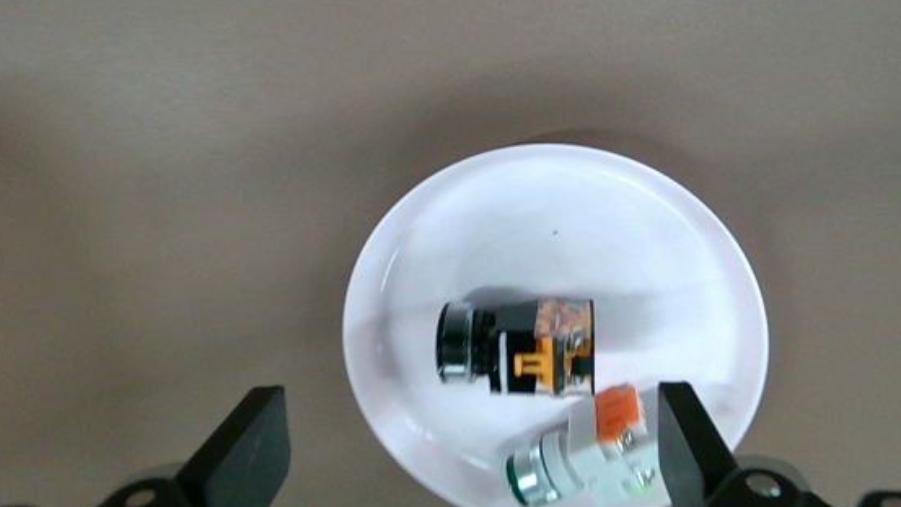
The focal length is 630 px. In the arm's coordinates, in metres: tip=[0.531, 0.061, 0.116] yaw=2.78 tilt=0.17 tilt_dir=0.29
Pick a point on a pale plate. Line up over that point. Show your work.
Pale plate: at (515, 224)
Going straight down, the gripper lands at: (522, 241)
Offset right in the image ~ -0.003 m
Offset up in the image ~ 0.008 m
Image right, in the arm's axes = (cos(yaw), sin(yaw)) = (cos(2.78), sin(2.78)) = (-0.935, 0.354)
Image up, in the arm's axes = (-sin(yaw), cos(yaw)) = (-0.354, -0.935)
Move = offset right * image right + offset up * image up = -0.003 * (-0.935, 0.354) + 0.008 * (-0.354, -0.935) = (0.000, -0.009) m
Target = tip + move = (0.531, 0.061) + (0.000, -0.009) = (0.531, 0.052) m
Distance to move = sqrt(0.000**2 + (-0.009)**2) = 0.009 m
Lined up to begin with (within 0.02 m)? 0.009 < 0.02, so yes
